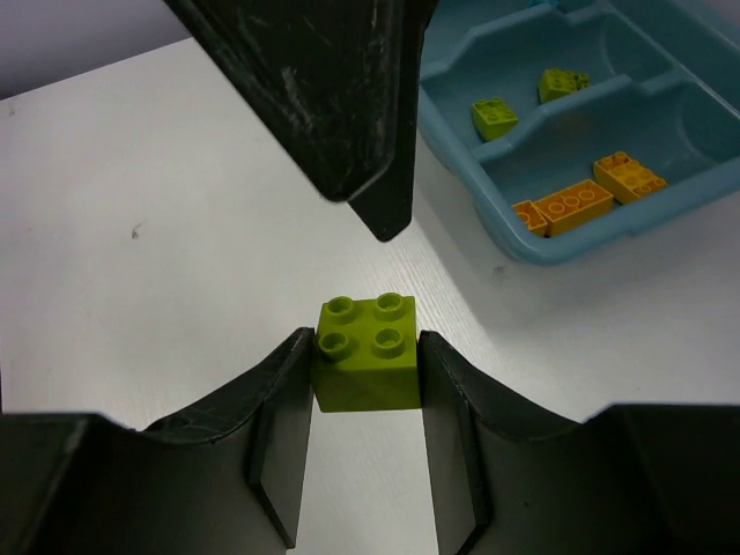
> At a constant speed, which of the yellow brick at pixel column 584, row 201 or the lime green lego at pixel column 363, row 369 would the camera reach sooner if heading straight for it?
the lime green lego
> If this photo were mirrored left-to-right, would the lime green lego at pixel column 363, row 369 appear on the left or right of the yellow brick at pixel column 584, row 201?
right
> To stretch a string straight from the camera to one object, which needs the longer string, the yellow brick at pixel column 584, row 201 or the lime green lego at pixel column 363, row 369?
the yellow brick
> Suppose the lime green lego at pixel column 363, row 369 is pushed on its left side, camera view. Does it slide toward the yellow brick at pixel column 584, row 201?
yes
